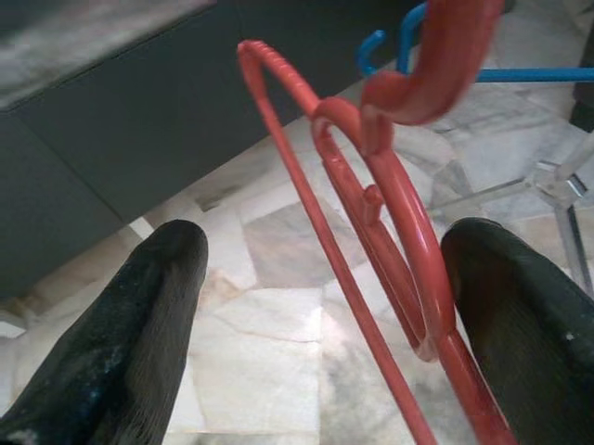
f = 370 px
Measured in 3D, the distance from the spot at pixel column 118, row 283 to the spot at pixel column 545, row 224 is 993 millimeters.
By my estimate, the spot at pixel column 545, row 224 is 853 millimeters from the camera.
The depth of the spot at pixel column 228, row 399 exceeds that of the spot at pixel column 442, row 292 by 683 millimeters.
Taking depth into account, the spot at pixel column 286, row 282 and the spot at pixel column 228, row 399 are 276 millimeters apart.
